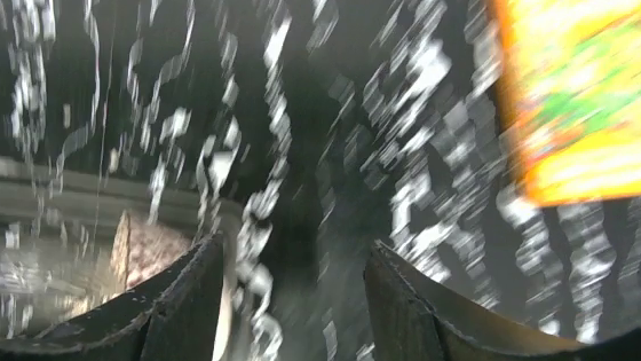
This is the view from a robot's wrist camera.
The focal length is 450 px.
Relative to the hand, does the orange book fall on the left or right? Right.
